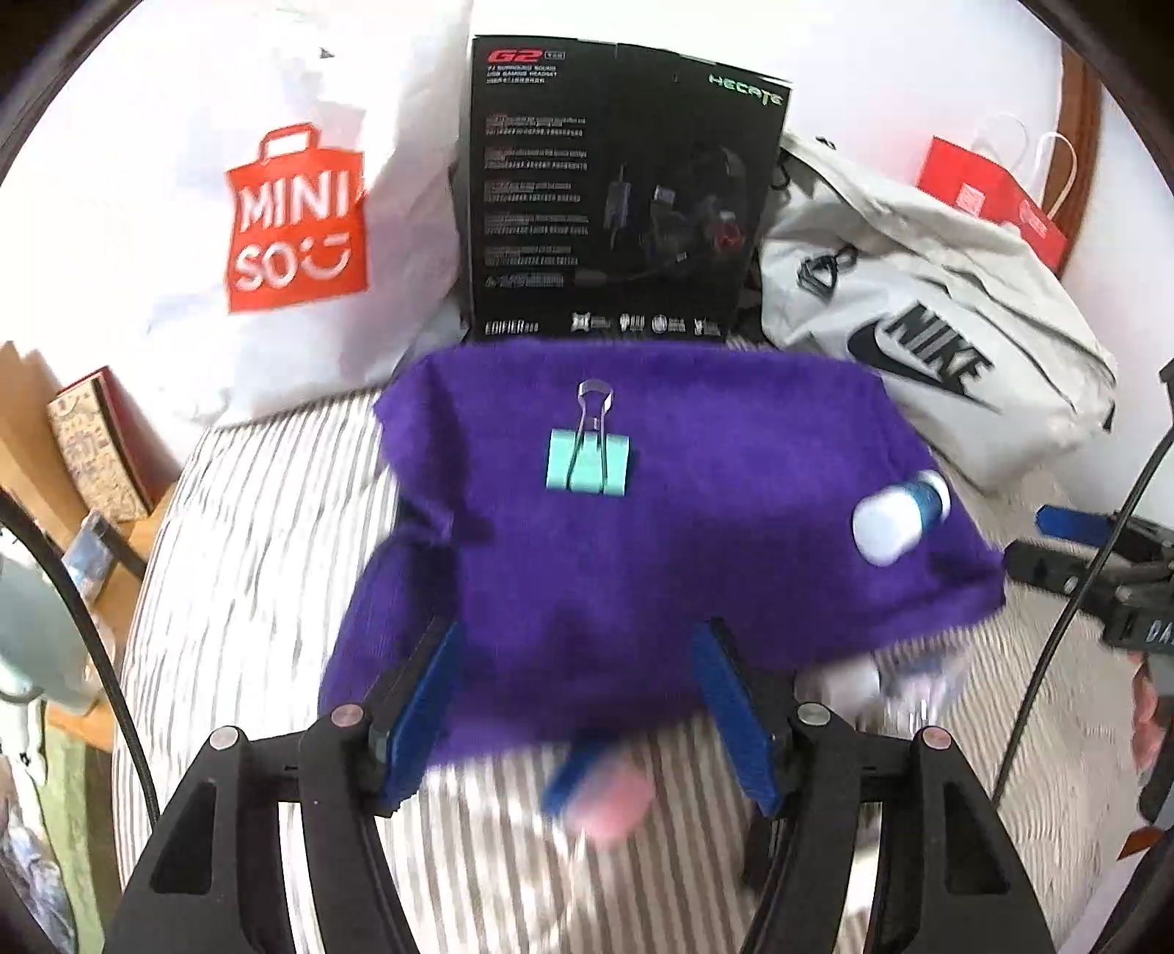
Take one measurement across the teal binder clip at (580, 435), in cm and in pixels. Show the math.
Actual span ≈ 4.0 cm
Edges: (551, 432), (628, 440)
Span in the image = sqrt((628 - 551)^2 + (440 - 432)^2) = 77 px
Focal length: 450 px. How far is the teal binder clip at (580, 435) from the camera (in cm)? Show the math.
Depth = focal length * actual span / span in the image = 450 * 4.0 / 77 = 23.4 cm
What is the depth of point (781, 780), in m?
0.060
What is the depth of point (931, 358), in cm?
25.3
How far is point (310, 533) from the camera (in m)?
0.214
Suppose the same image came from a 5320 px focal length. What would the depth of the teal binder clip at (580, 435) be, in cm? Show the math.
Depth = focal length * actual span / span in the image = 5320 * 4.0 / 77 = 276.4 cm
